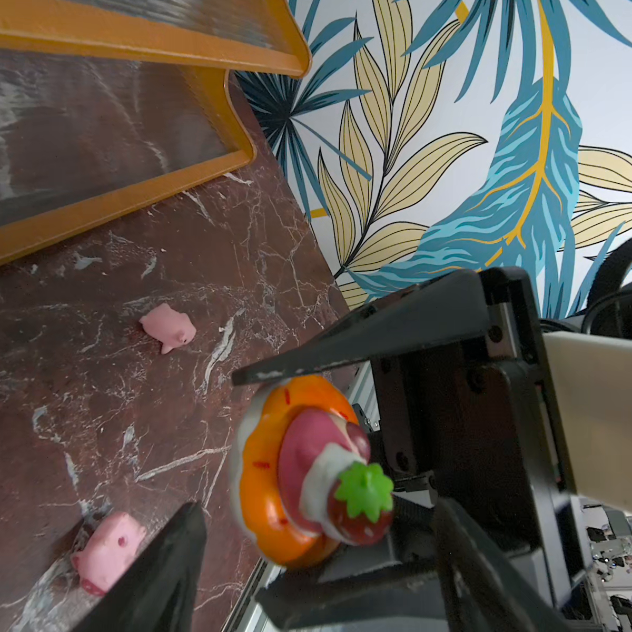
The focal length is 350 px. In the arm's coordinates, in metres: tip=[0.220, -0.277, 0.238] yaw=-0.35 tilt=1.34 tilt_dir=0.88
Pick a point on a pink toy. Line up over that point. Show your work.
Pink toy: pixel (305, 471)
Going straight down, the gripper lands at: (318, 515)
Error right in the picture ≈ -0.009 m
Error up in the picture ≈ 0.008 m
Picture right, in the arm's axes = (cos(yaw), sin(yaw)) = (cos(-0.35), sin(-0.35)) = (0.939, -0.343)
Picture up, in the arm's axes = (-sin(yaw), cos(yaw)) = (0.343, 0.939)
Move = error right × picture right + error up × picture up = -0.009 × (0.939, -0.343) + 0.008 × (0.343, 0.939) = (-0.006, 0.011) m
Target = tip + move = (0.220, -0.277) + (-0.006, 0.011) = (0.214, -0.266) m
Length of the move = √((-0.006)² + 0.011²) = 0.013 m
Lined up before moving (within 0.02 m)? 0.013 < 0.02, so yes
